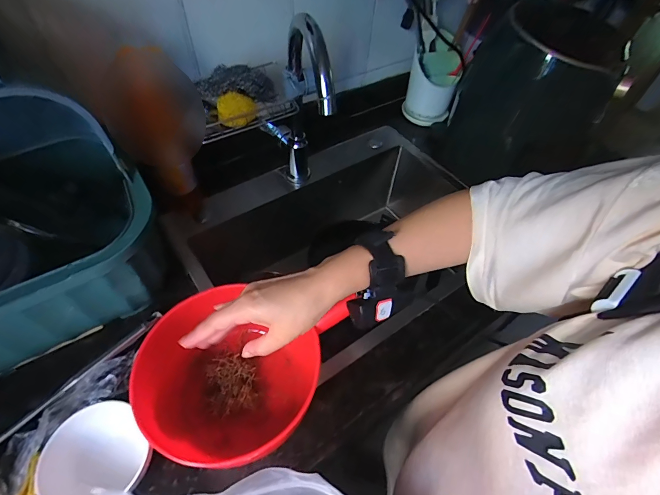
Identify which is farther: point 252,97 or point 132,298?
point 252,97

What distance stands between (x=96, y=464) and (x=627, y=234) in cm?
56.2

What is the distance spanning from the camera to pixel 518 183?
339 mm

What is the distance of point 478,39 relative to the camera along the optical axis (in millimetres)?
823

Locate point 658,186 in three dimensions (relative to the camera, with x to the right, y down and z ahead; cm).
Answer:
(21.1, -3.9, 22.8)

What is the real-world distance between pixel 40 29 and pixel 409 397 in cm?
71.2

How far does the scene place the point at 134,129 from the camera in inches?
22.27

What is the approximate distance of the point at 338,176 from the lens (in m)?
0.824

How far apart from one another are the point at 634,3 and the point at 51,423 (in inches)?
75.36

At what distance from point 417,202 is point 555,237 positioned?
641mm

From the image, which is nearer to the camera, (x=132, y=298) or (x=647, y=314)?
(x=647, y=314)

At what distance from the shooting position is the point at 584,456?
0.647ft

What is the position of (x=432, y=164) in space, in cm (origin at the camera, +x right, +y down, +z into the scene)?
(23.5, -19.1, 81.5)

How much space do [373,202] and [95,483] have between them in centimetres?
76.6

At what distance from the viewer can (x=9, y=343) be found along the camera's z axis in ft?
1.379

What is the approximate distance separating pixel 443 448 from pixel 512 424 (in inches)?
5.16

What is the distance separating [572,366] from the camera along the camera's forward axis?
0.704ft

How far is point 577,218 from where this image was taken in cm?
26.5

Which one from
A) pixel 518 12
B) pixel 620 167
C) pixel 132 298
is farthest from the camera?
pixel 518 12

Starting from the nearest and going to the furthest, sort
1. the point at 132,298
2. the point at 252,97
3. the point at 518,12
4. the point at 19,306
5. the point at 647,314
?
1. the point at 647,314
2. the point at 19,306
3. the point at 132,298
4. the point at 252,97
5. the point at 518,12

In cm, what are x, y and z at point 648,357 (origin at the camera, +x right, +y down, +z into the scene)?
(16.6, 5.7, 18.5)

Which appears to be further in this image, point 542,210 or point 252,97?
point 252,97

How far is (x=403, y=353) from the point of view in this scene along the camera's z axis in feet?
1.786
